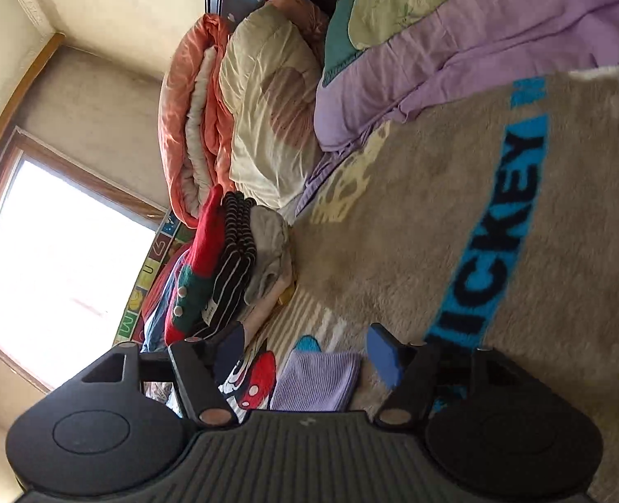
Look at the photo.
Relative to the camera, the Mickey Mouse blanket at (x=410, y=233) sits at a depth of 7.3 inches.
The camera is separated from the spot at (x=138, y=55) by 49.6 inches.
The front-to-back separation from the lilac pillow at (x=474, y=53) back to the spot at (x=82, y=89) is 46.6 inches.
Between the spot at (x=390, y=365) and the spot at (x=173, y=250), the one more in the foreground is the spot at (x=390, y=365).
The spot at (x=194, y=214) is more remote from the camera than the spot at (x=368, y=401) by 25.7 inches.
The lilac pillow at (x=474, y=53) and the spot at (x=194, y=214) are 30.1 inches apart.
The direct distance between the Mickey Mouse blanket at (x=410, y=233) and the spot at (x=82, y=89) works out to 86.6 inches.
